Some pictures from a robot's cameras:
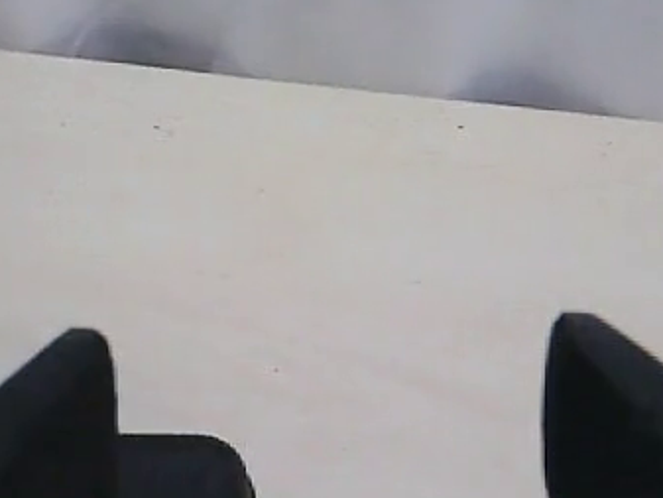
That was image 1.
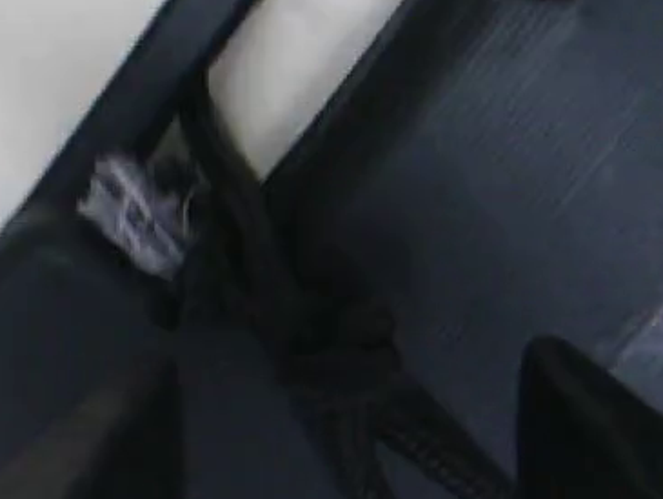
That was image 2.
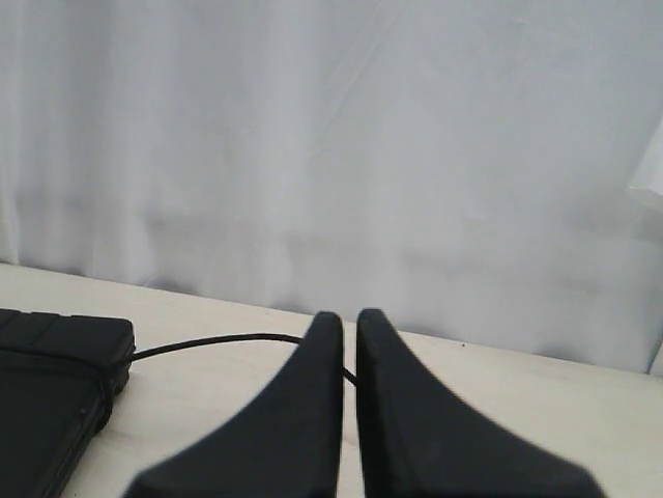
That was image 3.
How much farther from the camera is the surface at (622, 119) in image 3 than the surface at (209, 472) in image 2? 49.0cm.
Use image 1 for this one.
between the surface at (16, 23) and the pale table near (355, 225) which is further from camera The surface at (16, 23).
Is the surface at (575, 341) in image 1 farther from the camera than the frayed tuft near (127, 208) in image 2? No.
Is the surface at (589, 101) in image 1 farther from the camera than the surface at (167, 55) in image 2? Yes.
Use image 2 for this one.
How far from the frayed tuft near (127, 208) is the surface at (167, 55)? 2.8cm.
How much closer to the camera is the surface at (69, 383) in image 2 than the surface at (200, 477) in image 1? 9.4cm.
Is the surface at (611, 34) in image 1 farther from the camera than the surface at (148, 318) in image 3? No.
